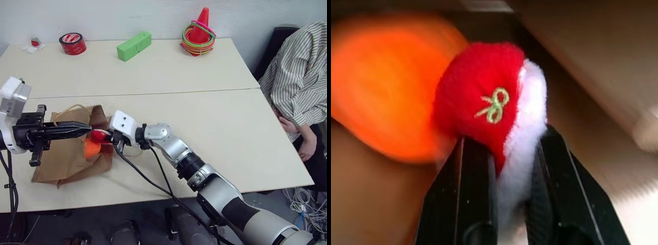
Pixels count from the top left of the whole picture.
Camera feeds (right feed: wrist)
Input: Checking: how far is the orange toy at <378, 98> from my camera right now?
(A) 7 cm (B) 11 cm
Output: B
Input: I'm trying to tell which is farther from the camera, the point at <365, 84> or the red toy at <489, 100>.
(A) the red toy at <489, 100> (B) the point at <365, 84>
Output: B
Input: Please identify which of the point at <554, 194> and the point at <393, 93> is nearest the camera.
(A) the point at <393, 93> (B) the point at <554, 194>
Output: B
